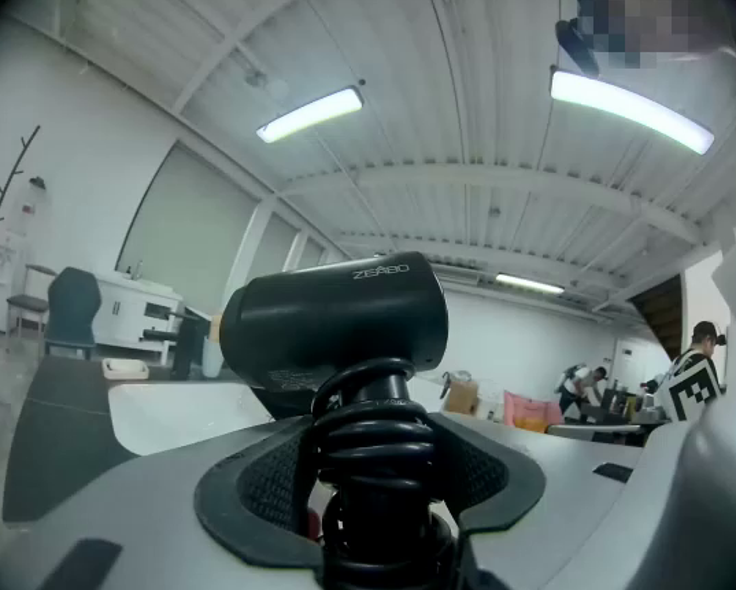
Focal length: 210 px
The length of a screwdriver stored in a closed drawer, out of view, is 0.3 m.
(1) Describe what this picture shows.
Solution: A wide-angle view of a white room with a black cylindrical device marked with a brand name and a coiled black cord in the foreground, and people and furniture in the background.
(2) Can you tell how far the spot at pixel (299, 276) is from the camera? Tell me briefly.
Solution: That's 0.4 ft.
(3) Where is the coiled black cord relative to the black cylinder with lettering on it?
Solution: Under the black cylinder.
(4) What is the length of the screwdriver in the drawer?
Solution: The screwdriver is 0.3 m long.
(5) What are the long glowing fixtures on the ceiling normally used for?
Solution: They are used to light up the room.
